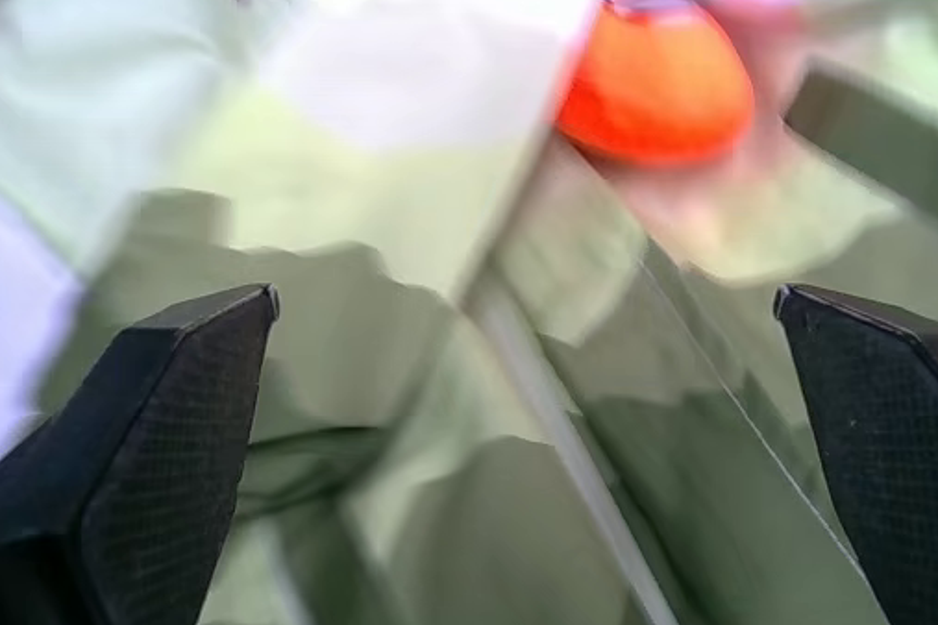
The photo places the orange plush toy @ <663, 97> at a depth of 204 millimetres.
For the orange plush toy @ <663, 97>, the width is 51 millimetres.
